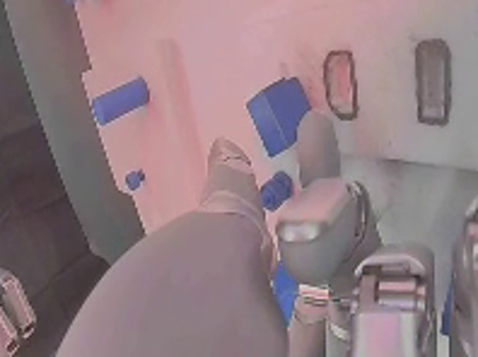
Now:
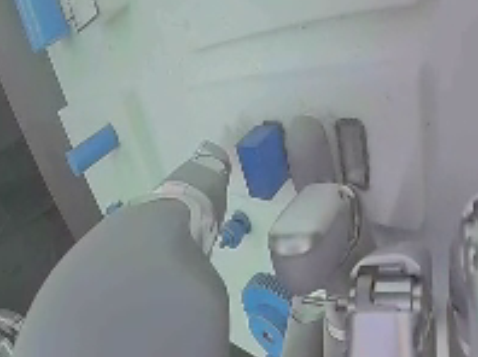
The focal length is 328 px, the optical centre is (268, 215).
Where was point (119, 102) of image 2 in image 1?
[154, 53]
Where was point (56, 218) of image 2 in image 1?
[64, 210]
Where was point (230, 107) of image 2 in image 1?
[289, 41]
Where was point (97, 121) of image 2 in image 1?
[126, 74]
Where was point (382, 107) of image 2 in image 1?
[469, 28]
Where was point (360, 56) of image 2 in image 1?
out of view
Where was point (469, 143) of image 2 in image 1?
out of view
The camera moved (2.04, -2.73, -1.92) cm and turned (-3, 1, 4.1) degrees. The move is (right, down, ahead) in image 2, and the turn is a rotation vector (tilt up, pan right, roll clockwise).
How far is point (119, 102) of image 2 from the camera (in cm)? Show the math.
In image 1: (154, 53)
Lens distortion: too large to triangulate
Depth by eye ≈ 20.7 cm
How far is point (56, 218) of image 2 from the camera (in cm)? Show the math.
In image 1: (64, 210)
Lens distortion: too large to triangulate
Depth by eye ≈ 118.8 cm
